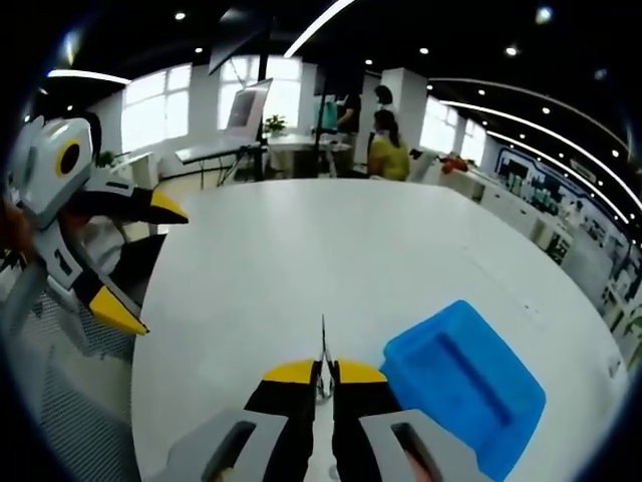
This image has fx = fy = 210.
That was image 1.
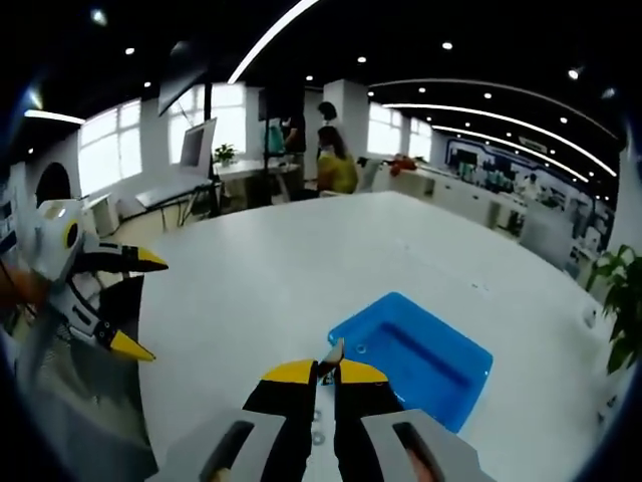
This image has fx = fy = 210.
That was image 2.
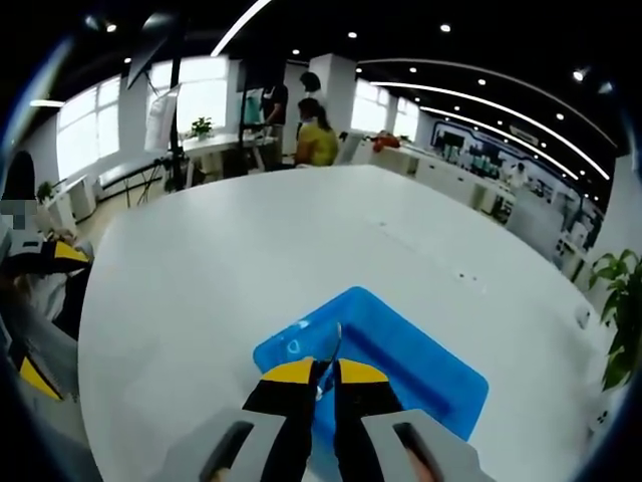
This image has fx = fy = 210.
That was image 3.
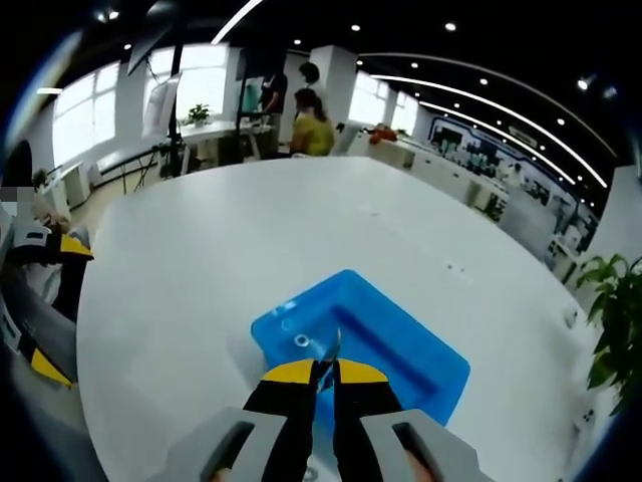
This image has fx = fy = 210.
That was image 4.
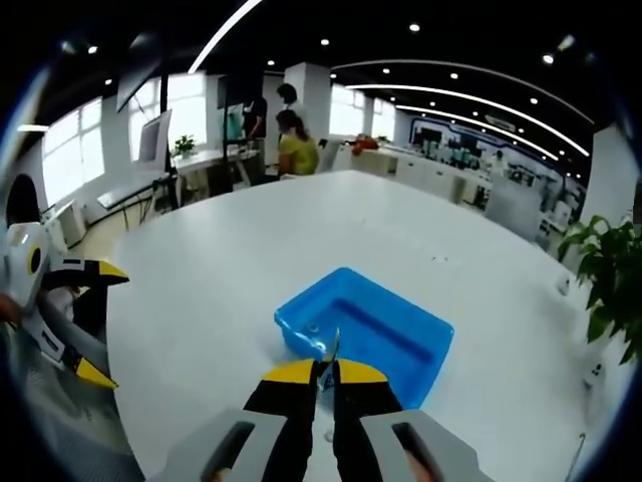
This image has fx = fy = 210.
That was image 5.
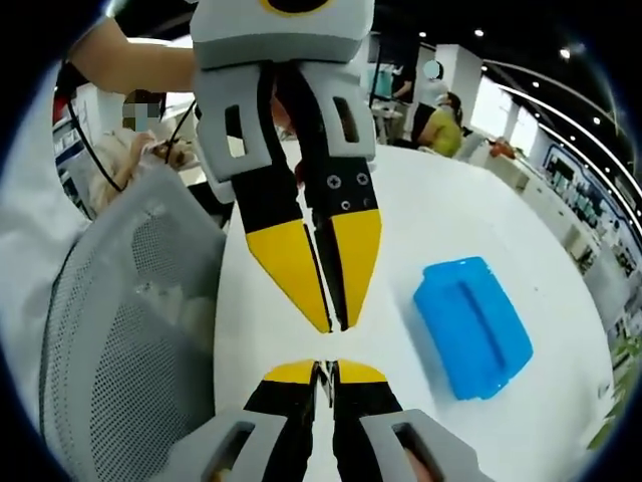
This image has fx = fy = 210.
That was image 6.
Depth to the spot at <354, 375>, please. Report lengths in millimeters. 81mm
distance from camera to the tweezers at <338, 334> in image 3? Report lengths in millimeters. 208mm
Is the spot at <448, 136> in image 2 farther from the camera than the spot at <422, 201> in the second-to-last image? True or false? true
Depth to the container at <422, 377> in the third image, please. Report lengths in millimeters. 165mm
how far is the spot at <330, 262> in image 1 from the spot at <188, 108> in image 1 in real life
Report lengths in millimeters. 4618mm
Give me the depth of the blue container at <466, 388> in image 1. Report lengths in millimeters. 149mm
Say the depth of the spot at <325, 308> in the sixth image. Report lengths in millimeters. 79mm
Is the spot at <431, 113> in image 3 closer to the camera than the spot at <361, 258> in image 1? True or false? false
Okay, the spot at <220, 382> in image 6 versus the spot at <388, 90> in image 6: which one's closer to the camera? the spot at <220, 382> in image 6
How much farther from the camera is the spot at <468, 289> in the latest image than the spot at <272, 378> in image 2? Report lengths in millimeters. 183mm
